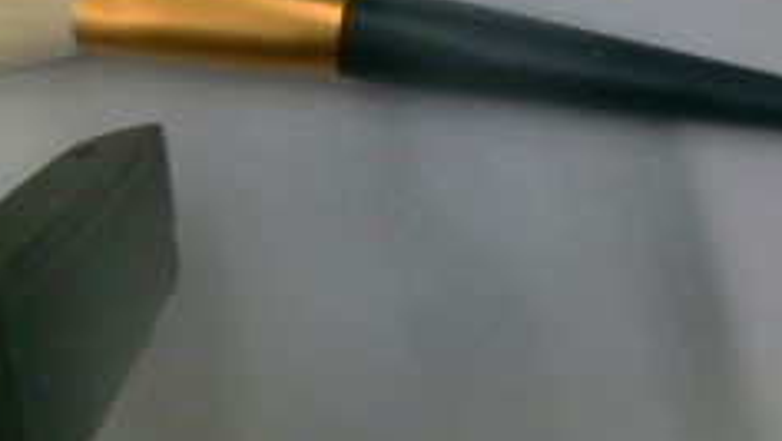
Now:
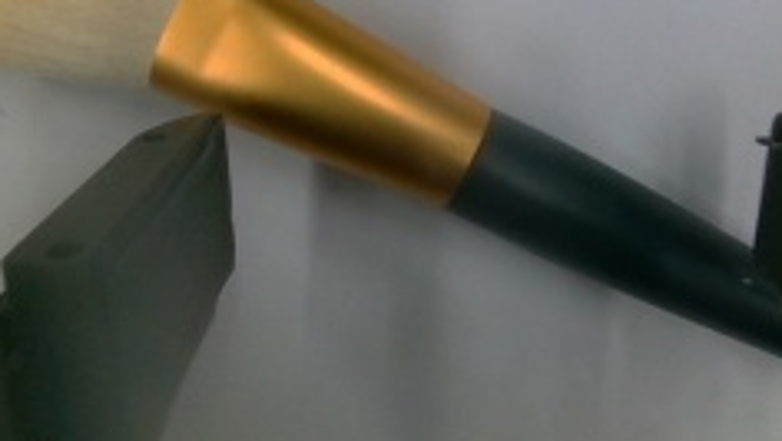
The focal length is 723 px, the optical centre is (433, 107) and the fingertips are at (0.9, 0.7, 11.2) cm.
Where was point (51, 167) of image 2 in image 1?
[18, 154]
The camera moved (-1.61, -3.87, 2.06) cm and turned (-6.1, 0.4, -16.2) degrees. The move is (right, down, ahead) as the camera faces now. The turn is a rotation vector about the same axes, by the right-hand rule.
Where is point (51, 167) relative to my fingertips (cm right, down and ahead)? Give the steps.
Match in image 1: (18, 154)
Lens distortion: small
Without the rotation = (18, 154) rotated by (6.1, -0.4, 16.2) degrees = (23, -42)
Disparity in y = -42 - 167 = -209 px
Pixels from centre = -42 - 107 = -149 px
Depth = (focal length * move down - pixels from centre * move ahead) / disparity = (723 * (-3.87) - (-149) * 2.06) / (-209) = (-2798.01 - (-306.94)) / (-209) = -2491.07 / (-209) = 11.9 cm
Right of the camera = (x - centre x) * depth / focal length = (51 - 433) * 11.9 / 723 = -6.3 cm
Down from the camera = (y - centre y) * depth / focal length = (167 - 107) * 11.9 / 723 = 1.0 cm
Offset = (right, down, depth) - fingertips = (-6.3, 1.0, 11.9) - (0.9, 0.7, 11.2) = (-7.2, 0.3, 0.7) cm
Between the fingers? no
